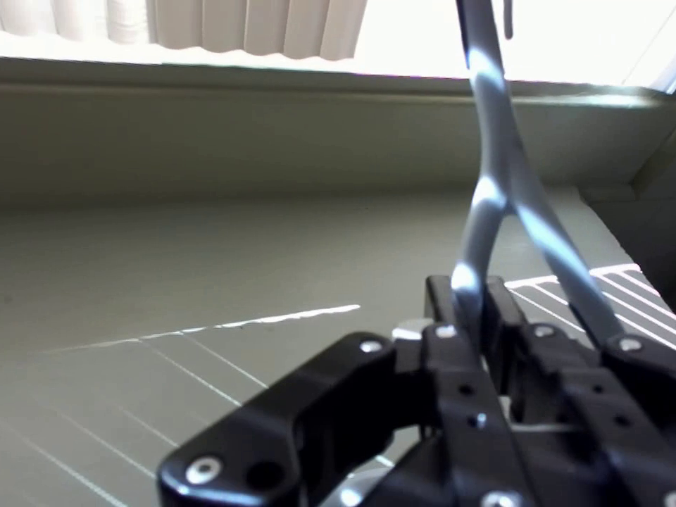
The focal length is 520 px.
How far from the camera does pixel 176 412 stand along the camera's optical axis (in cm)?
25.0

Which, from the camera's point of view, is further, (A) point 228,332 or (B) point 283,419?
(A) point 228,332

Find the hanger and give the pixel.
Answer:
[496, 140]

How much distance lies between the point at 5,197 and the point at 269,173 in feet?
0.480

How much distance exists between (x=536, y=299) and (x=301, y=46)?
223mm

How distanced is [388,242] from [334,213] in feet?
0.138

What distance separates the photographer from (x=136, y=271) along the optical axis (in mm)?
296

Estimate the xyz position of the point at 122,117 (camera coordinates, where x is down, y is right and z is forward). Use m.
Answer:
(-0.072, -0.114, 0.281)

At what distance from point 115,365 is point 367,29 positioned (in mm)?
222

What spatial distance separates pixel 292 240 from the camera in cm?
33.6

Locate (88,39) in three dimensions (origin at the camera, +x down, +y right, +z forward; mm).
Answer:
(-102, -119, 254)

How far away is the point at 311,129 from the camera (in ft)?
1.065

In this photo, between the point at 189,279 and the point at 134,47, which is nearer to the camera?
the point at 134,47

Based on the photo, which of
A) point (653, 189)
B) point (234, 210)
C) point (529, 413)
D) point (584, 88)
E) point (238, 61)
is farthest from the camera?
point (653, 189)

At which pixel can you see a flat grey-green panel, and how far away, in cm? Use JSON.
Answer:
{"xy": [196, 267], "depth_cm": 30.6}

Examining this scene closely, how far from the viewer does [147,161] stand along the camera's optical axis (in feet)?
1.002

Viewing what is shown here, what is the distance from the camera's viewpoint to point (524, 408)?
0.125 metres

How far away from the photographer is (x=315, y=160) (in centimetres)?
34.4

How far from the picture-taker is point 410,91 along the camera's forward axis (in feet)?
1.083
